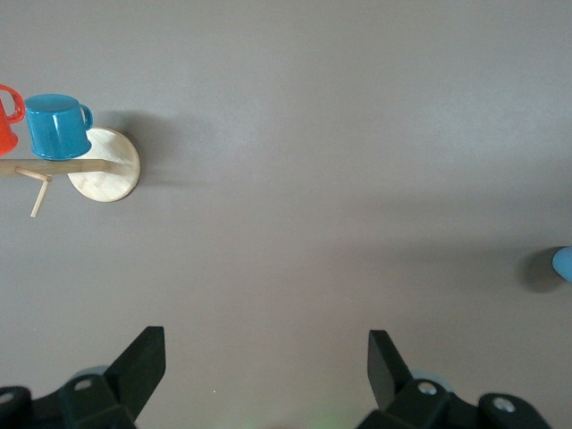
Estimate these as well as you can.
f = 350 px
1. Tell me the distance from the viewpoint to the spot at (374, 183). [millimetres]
~611 millimetres
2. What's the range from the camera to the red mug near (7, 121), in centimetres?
~37.1 centimetres
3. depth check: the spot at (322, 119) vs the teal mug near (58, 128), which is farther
The spot at (322, 119)
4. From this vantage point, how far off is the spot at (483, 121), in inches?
~23.1 inches
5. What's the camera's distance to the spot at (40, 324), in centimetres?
~67.7 centimetres
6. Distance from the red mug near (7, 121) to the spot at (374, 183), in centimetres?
~51.7 centimetres
